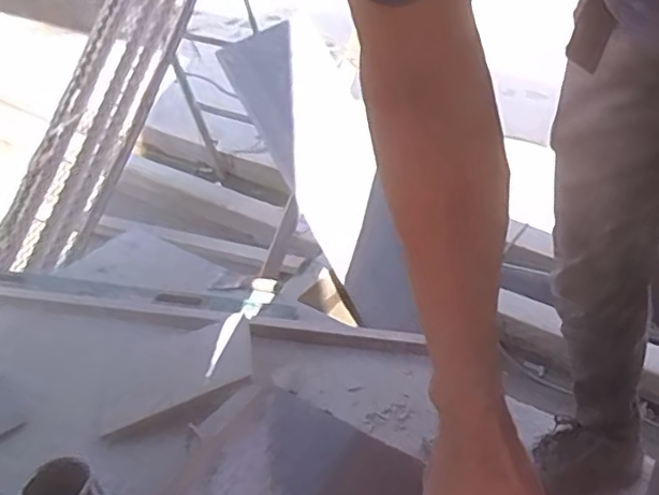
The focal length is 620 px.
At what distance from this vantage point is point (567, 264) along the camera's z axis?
0.665 meters

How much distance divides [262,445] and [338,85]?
1.756 metres

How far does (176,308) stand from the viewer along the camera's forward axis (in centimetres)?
154.1

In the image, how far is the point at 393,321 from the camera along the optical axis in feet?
7.177

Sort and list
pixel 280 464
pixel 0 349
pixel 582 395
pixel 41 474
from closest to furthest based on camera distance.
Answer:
pixel 280 464 → pixel 582 395 → pixel 41 474 → pixel 0 349

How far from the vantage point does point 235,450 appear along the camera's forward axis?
2.286 feet

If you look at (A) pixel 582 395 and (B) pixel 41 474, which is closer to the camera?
(A) pixel 582 395

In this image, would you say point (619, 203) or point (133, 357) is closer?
point (619, 203)

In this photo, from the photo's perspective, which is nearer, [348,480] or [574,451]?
[348,480]

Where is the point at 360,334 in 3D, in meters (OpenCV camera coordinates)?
(0.080, 0.201, 1.417)

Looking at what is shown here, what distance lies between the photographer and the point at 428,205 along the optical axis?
15.14 inches

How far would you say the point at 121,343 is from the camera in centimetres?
146.5

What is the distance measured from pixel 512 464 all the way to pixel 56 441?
1.126 meters

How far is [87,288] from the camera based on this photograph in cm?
168.5

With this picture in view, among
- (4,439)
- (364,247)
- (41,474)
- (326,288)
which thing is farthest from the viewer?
(326,288)

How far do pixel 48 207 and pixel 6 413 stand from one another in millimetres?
1517

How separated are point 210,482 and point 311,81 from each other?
174.7 centimetres

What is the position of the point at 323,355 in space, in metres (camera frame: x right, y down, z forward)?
(-0.002, 0.237, 1.355)

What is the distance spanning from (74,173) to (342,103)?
46.11 inches

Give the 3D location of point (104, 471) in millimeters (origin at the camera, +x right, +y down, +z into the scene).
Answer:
(-375, 390, 1141)

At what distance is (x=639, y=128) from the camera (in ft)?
1.690

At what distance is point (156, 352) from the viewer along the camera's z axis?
4.677 feet

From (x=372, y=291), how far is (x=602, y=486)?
1323 mm
